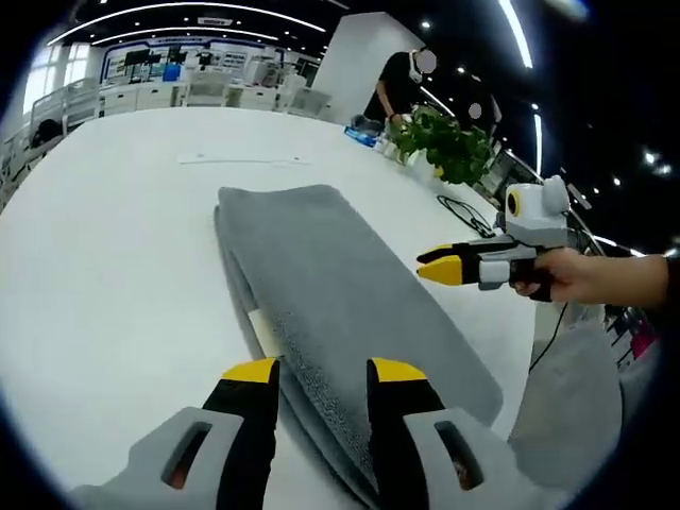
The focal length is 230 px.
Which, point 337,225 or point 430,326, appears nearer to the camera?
point 430,326

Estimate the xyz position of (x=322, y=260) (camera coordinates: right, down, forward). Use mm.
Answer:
(-11, 2, 214)

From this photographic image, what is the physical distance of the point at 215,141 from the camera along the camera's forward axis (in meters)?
0.385

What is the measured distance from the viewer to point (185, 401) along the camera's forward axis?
0.097 metres

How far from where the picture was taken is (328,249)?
0.229m

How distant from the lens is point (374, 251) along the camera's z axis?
25.4 cm

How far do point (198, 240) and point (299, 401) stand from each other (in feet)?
0.565

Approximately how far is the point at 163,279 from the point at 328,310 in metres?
0.144

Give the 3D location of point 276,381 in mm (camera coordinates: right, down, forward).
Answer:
(-25, 53, 85)

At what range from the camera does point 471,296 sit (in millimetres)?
310

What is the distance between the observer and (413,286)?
0.776ft

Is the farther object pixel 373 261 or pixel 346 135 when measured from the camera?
pixel 346 135

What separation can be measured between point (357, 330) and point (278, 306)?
0.210 ft

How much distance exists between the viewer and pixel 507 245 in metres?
0.209

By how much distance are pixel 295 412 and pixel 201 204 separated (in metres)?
0.242

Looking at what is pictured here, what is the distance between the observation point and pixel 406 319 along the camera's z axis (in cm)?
19.9

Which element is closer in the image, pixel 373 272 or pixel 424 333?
pixel 424 333
